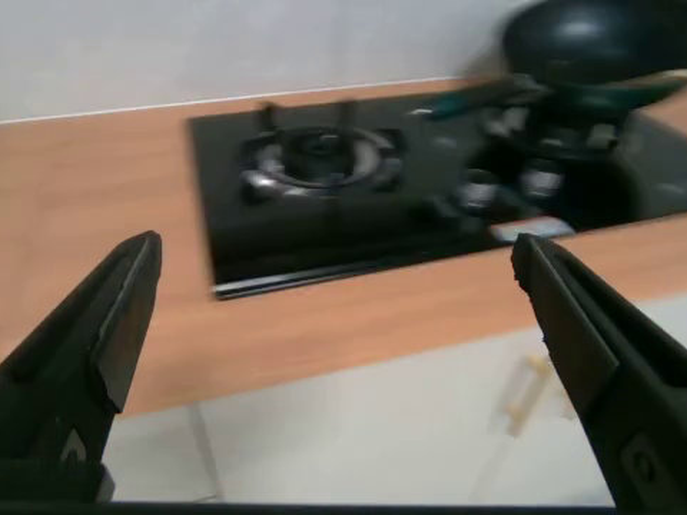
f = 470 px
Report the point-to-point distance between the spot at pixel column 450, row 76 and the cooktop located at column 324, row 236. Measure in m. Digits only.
0.570
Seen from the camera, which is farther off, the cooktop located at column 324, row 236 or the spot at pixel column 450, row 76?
spot at pixel column 450, row 76
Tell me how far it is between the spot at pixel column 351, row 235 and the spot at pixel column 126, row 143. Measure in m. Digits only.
0.339
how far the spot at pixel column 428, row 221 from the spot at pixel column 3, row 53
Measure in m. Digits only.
0.655
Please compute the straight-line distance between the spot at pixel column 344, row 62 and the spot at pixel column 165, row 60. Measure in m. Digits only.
0.297
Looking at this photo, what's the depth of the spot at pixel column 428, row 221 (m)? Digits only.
0.505
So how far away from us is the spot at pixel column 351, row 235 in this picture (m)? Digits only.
0.476
